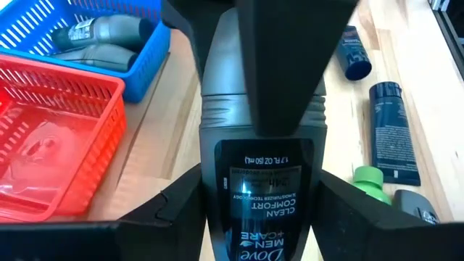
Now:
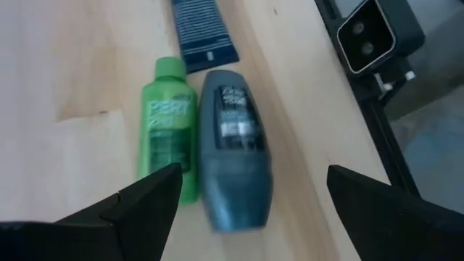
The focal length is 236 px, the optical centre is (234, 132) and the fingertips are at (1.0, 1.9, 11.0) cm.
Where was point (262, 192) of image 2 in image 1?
out of view
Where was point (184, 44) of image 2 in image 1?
[380, 158]
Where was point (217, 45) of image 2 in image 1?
[405, 168]
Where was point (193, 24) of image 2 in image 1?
[388, 145]
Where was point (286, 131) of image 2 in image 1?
out of view
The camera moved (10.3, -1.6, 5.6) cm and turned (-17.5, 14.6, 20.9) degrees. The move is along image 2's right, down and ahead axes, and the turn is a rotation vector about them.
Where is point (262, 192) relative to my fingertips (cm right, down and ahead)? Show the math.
Match in image 1: out of view, so can't triangulate
Depth ≈ 13.0 cm
Right of the camera = (x - centre x) × depth / focal length = (262 - 234) × 13.0 / 236 = 1.5 cm
Down from the camera = (y - centre y) × depth / focal length = (192 - 132) × 13.0 / 236 = 3.3 cm
From the fingertips = (right, down, depth) - fingertips = (1.5, 3.3, 13.0) - (1.0, 1.9, 11.0) = (0.5, 1.4, 2.0) cm
Is that point where the fingertips would close? no
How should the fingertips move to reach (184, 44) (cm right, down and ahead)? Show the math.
Match in image 1: (380, 158)
Lens distortion: small
With the camera's turn undone = (380, 158) rotated by (17.5, -14.6, -20.9) degrees = (299, 47)
Disparity in x = 299 - 184 = 115 px
Pixels from centre = 299 - 234 = 65 px
Depth = (focal length × move right - pixels from centre × move ahead) / disparity = (236 × 10.3 - 65 × 5.6) / 115 = (2430.8 - 364) / 115 = 2066.8 / 115 = 18.0 cm
Right of the camera = (x - centre x) × depth / focal length = (184 - 234) × 18.0 / 236 = -3.8 cm
Down from the camera = (y - centre y) × depth / focal length = (44 - 132) × 18.0 / 236 = -6.7 cm
From the fingertips = (right, down, depth) - fingertips = (-3.8, -6.7, 18.0) - (1.0, 1.9, 11.0) = (-4.8, -8.6, 7.0) cm
Is that point where the fingertips would close? no
